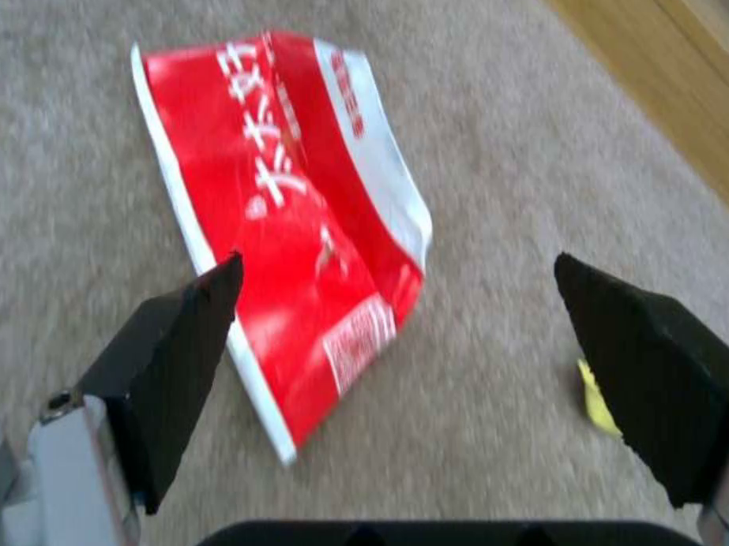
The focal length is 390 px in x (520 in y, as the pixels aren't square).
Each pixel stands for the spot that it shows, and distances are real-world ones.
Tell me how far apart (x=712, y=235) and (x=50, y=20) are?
0.684 metres

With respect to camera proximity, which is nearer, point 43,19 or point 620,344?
point 620,344

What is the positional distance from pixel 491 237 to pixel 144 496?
0.266 m

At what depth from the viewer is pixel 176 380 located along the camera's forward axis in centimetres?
8.6

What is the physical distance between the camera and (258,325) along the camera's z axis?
0.546 ft

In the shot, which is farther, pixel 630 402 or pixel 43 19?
pixel 43 19

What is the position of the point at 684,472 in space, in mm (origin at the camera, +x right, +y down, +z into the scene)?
(65, 30, 76)

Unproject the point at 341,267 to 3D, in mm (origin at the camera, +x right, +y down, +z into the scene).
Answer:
(-11, -2, 190)

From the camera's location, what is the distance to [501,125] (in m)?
0.354

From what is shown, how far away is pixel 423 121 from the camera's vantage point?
30.8cm

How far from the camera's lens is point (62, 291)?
0.535 feet

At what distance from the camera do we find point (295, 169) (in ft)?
0.651

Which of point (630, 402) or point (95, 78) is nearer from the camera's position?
point (630, 402)

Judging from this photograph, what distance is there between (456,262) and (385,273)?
9.5cm

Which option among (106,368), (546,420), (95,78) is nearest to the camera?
(106,368)

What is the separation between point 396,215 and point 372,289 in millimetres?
31

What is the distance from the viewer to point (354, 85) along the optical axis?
17.6 cm

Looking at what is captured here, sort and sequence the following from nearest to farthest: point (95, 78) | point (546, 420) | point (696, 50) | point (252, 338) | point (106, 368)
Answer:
1. point (106, 368)
2. point (252, 338)
3. point (95, 78)
4. point (546, 420)
5. point (696, 50)

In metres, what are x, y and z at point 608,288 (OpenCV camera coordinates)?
(0.064, 0.003, 0.099)

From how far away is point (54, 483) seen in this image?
6.0cm

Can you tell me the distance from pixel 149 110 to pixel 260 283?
86 millimetres

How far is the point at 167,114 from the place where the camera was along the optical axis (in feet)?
0.619

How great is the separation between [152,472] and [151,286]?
12.0 centimetres
